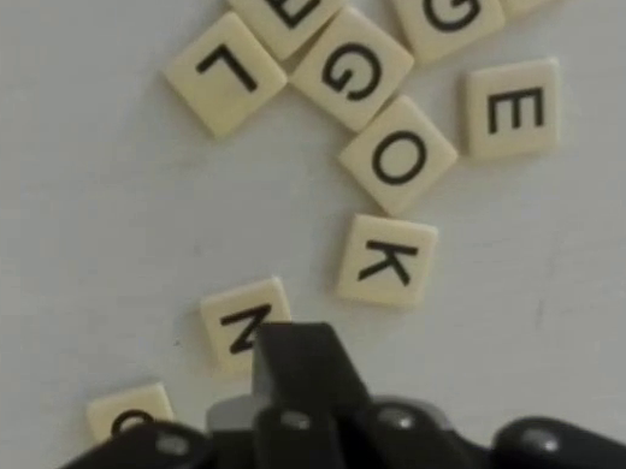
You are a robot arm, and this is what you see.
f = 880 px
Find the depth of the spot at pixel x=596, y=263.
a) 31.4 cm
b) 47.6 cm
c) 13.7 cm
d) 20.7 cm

d

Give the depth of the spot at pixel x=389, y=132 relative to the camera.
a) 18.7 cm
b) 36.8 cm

a

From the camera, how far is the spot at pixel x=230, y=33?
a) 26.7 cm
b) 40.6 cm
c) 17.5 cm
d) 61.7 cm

c

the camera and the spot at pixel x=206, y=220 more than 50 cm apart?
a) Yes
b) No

b

